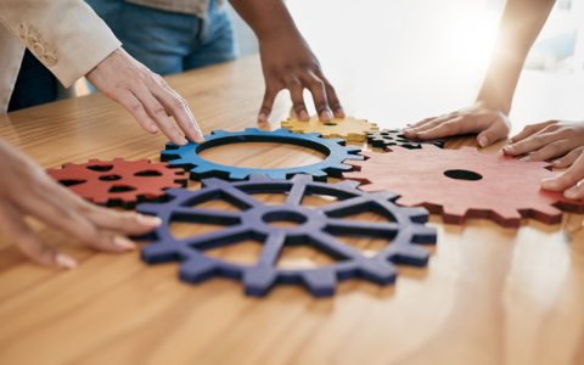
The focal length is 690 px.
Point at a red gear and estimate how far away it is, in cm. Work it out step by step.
Pixel: (119, 180)
Opposite edges: (49, 174), (186, 181)
Span in pixels = √((186 - 49)² + (181 - 174)²) = 137 px
True span ≈ 14.9 cm
Depth = focal length · true span / span in pixels = 690 · 14.9 / 137 = 75.0 cm
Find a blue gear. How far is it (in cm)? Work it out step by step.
Pixel: (301, 234)
Opposite edges: (145, 236), (434, 236)
Span in pixels = 434 - 145 = 289 px
True span ≈ 27.1 cm
Depth = focal length · true span / span in pixels = 690 · 27.1 / 289 = 64.7 cm
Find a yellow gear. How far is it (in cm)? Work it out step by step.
Pixel: (332, 128)
Opposite edges: (282, 124), (377, 129)
Span in pixels = √((377 - 282)² + (129 - 124)²) = 95 px
True span ≈ 13.7 cm
Depth = focal length · true span / span in pixels = 690 · 13.7 / 95 = 99.5 cm
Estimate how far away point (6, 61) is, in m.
0.99
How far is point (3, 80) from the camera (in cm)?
99.6
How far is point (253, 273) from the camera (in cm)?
59.1
